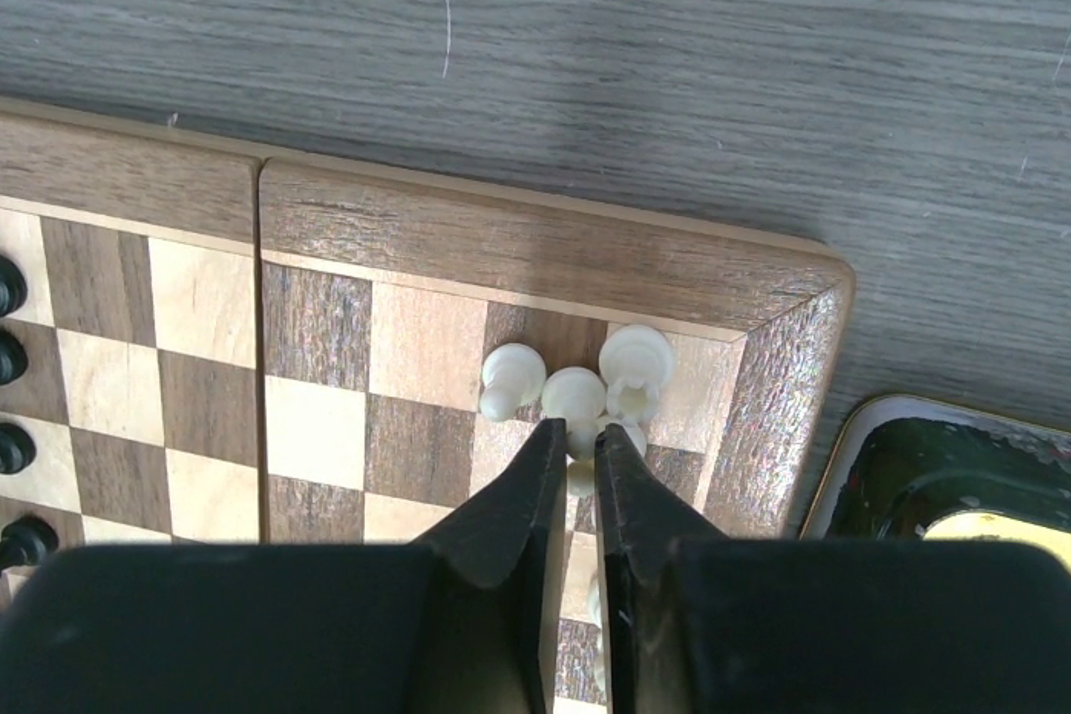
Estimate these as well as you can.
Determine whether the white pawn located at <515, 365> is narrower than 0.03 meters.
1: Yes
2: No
1
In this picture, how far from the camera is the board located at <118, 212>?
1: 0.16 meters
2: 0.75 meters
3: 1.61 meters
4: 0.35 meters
1
